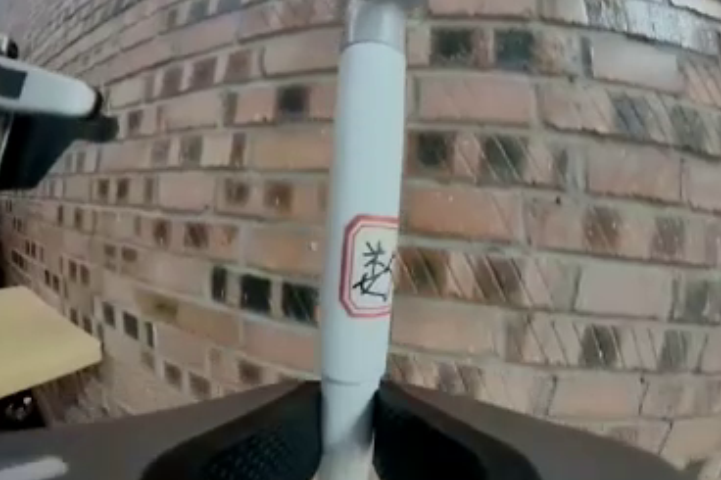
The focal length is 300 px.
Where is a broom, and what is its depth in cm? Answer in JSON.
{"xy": [365, 165], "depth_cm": 9.0}
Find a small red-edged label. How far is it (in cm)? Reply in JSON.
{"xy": [369, 267], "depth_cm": 9.3}
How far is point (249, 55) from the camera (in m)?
0.340
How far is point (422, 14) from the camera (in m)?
0.272
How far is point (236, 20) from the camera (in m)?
0.346
